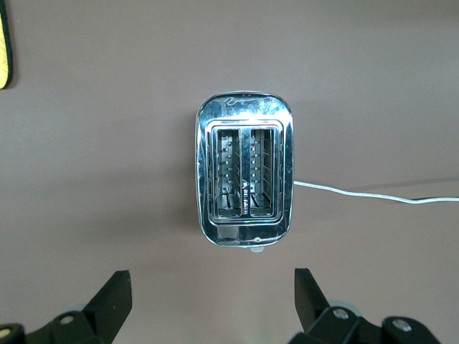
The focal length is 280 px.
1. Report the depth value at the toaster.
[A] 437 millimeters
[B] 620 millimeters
[A]
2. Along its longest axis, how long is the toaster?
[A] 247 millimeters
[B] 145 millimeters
[A]
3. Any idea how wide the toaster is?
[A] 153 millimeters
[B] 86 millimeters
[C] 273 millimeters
[A]
